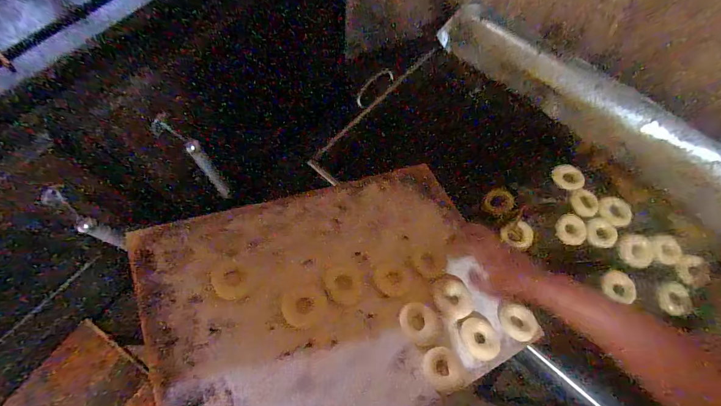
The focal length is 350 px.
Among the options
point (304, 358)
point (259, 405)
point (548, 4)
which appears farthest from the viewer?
point (548, 4)

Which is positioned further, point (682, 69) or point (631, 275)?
point (631, 275)

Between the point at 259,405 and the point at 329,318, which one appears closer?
the point at 259,405

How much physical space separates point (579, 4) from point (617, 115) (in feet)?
0.86

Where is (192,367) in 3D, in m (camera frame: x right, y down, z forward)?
(-0.223, 0.218, 0.470)

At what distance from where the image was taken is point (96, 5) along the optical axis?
494 mm

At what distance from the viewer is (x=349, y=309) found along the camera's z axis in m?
0.58

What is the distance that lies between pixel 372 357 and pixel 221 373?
218mm

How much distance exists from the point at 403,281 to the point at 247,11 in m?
0.57

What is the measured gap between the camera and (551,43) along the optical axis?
801 mm

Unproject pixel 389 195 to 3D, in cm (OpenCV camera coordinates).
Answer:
(5.9, -1.5, 72.2)

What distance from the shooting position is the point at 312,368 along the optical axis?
0.52 m

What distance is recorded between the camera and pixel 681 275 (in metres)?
0.79

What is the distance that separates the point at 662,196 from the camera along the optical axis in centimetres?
80.2

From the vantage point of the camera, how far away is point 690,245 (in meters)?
0.79

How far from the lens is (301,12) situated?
72.0 centimetres

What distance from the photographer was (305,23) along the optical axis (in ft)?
2.38

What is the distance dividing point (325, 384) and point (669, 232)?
2.759 ft

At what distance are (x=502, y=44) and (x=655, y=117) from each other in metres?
0.37

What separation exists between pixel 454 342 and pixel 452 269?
134 mm

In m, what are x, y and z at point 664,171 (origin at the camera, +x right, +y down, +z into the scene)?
(0.692, -0.071, 0.799)

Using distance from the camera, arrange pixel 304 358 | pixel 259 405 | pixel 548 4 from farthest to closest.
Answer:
1. pixel 548 4
2. pixel 304 358
3. pixel 259 405

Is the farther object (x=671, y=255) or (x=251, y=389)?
(x=671, y=255)
